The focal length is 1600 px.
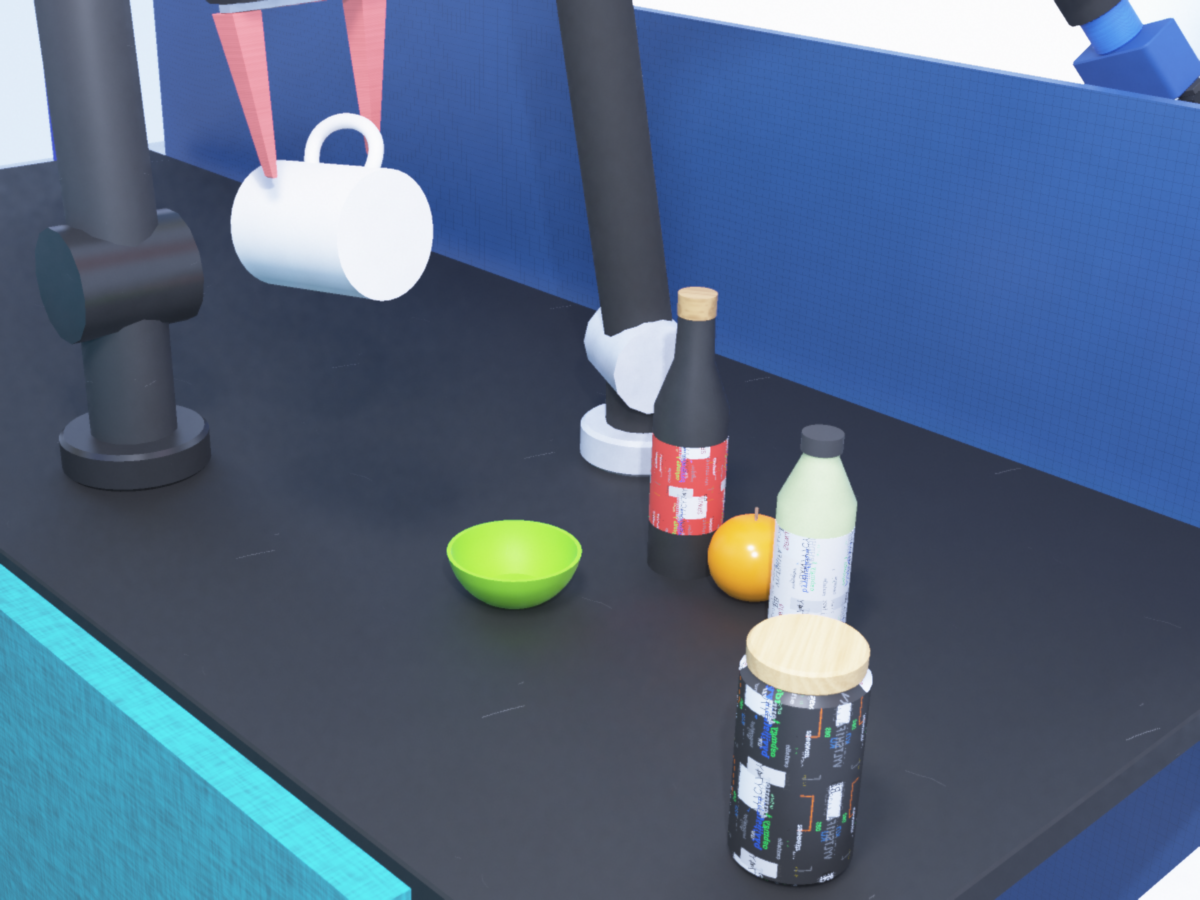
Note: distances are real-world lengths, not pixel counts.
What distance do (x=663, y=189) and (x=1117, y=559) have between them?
0.722 meters

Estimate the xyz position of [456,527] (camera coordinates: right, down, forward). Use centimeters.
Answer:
(-12.2, 6.6, 135.9)

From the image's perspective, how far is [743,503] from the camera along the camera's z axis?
141.8 centimetres

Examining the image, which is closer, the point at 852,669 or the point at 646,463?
the point at 852,669

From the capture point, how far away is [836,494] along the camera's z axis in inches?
44.22

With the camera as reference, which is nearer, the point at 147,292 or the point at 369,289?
the point at 369,289

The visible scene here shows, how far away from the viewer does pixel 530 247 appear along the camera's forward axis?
202.6 cm

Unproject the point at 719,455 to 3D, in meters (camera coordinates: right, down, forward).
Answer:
(0.093, 0.004, 1.251)

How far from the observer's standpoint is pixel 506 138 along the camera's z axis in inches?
78.93

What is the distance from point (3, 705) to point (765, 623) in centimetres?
41.5

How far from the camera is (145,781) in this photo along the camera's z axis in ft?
2.244

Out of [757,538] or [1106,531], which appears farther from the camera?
[1106,531]

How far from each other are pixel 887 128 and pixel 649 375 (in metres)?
0.379

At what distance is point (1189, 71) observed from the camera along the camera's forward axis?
1.487 m

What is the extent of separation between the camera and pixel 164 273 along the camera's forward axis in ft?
4.480

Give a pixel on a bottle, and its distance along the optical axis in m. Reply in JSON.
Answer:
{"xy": [688, 446], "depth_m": 1.238}

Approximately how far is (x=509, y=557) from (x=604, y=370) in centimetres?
24.4

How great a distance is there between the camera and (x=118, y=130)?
1.320 metres
